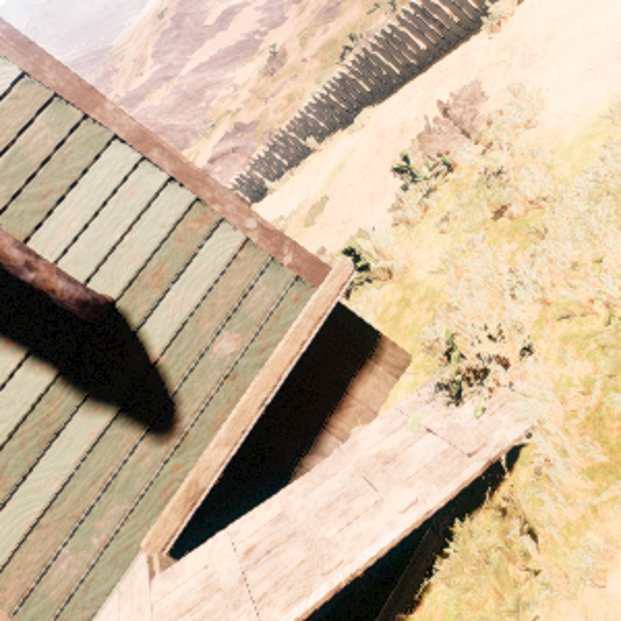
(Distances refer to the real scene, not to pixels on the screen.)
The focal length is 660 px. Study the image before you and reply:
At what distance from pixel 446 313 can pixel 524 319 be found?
2.68ft

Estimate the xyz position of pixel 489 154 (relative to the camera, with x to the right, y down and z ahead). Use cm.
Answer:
(172, -150, 607)

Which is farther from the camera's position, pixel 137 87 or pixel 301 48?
pixel 137 87

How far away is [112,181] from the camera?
4.19 metres

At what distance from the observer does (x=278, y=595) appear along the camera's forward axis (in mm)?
3387

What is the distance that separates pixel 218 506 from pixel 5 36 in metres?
3.27

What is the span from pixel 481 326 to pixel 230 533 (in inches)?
74.6

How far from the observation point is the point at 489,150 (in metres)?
6.12

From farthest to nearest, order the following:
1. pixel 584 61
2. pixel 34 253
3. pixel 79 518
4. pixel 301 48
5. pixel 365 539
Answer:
pixel 301 48 > pixel 584 61 > pixel 79 518 > pixel 34 253 > pixel 365 539

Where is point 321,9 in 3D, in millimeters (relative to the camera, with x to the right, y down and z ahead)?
(485, -13099, 26876)

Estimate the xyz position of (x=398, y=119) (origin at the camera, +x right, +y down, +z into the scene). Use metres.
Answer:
(1.44, -3.12, 10.29)

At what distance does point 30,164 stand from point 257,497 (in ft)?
8.60

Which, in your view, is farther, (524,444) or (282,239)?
(282,239)

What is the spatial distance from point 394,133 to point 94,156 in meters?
6.58

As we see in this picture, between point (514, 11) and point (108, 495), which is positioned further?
point (514, 11)

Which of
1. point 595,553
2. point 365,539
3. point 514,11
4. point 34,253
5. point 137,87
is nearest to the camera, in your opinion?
point 595,553

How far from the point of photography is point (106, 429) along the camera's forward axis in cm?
440

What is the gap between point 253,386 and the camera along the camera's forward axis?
4.53m

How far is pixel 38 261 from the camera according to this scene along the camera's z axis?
149 inches

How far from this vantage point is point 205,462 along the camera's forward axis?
4.48 m

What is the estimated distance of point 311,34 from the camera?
85.9 feet

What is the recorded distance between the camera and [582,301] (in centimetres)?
359

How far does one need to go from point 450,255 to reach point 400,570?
7.31ft
